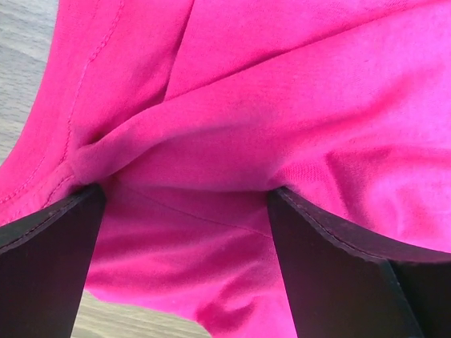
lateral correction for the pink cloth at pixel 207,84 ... Right
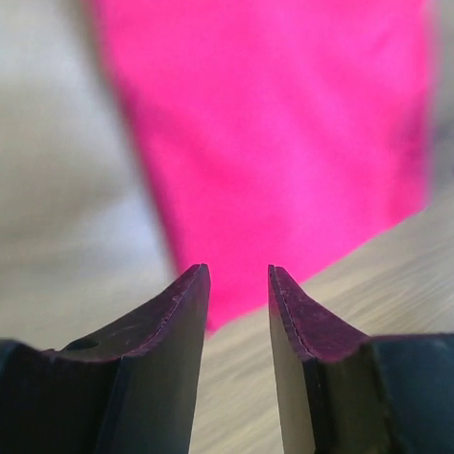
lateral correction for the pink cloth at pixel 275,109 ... Right
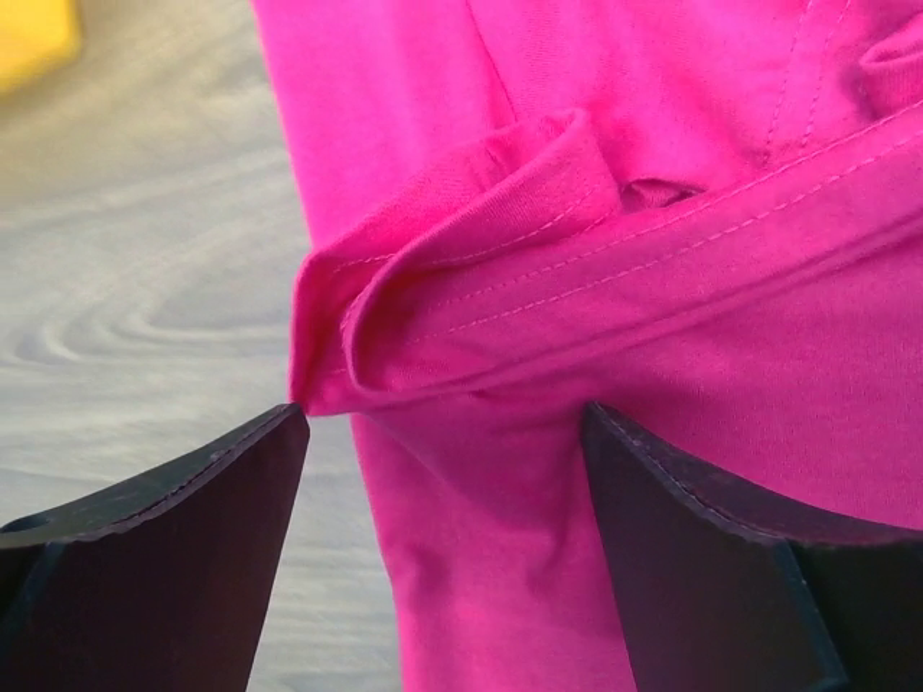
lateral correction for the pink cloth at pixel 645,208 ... Right
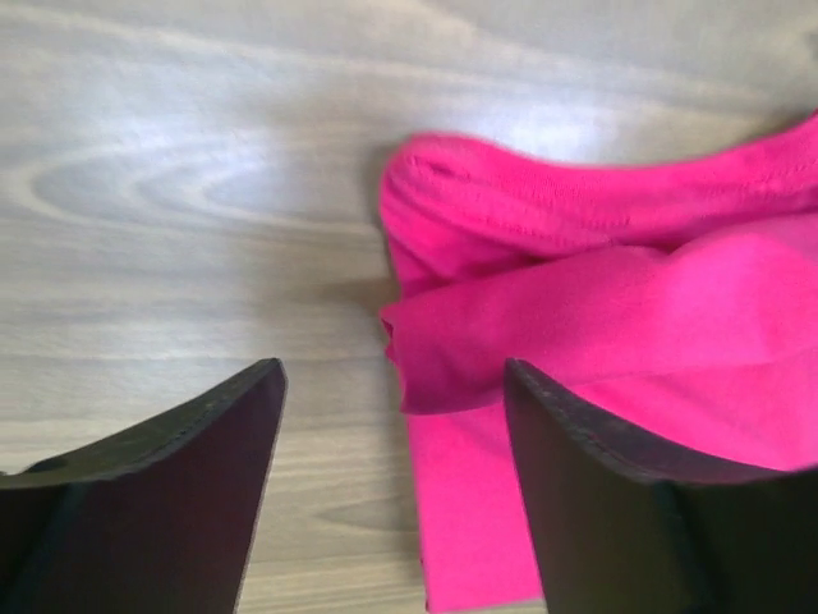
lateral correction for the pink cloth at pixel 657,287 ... Right
